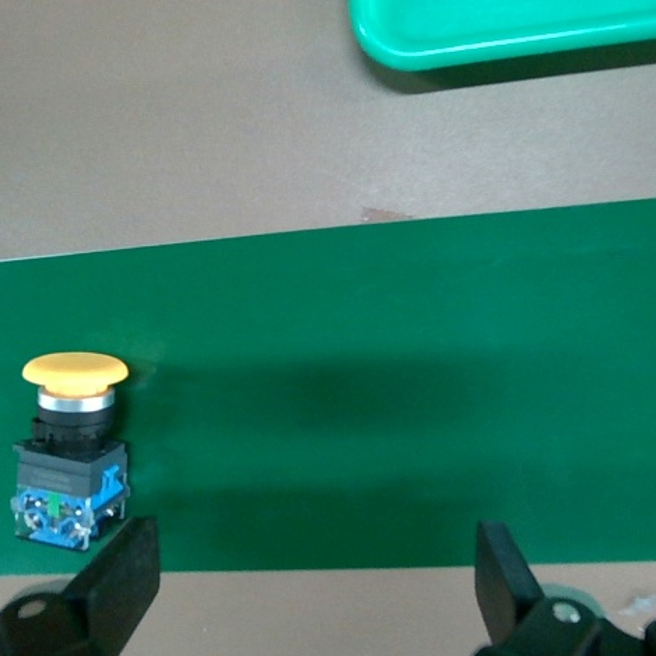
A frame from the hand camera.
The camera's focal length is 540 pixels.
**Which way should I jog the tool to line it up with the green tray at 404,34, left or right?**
The answer is right.

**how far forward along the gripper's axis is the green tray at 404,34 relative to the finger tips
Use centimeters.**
Looks like 13 centimeters.

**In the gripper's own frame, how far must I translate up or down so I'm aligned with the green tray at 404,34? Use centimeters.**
Move the gripper 20 centimeters up.

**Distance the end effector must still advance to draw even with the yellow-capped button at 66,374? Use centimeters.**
6 centimeters in the pointing direction.

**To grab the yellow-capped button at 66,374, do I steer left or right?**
Going by the photo, left.

